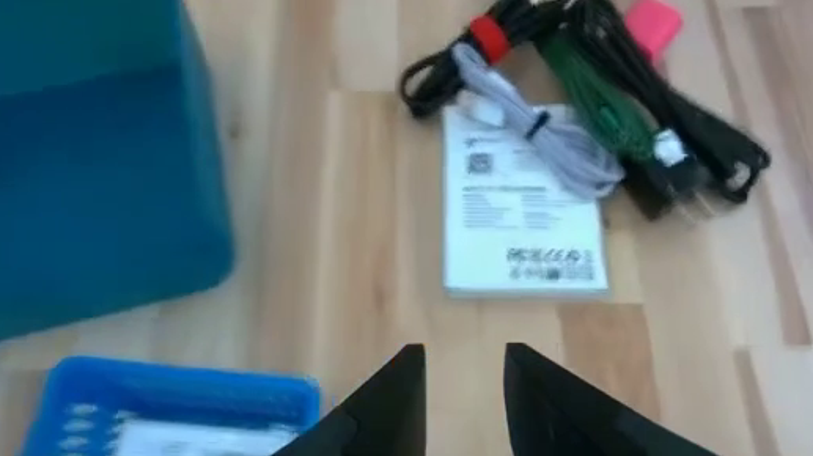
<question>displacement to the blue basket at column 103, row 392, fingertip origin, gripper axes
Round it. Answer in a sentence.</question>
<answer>For the jaws to reach the blue basket at column 103, row 392, they need to travel 15 cm left, 7 cm down and 10 cm forward.</answer>
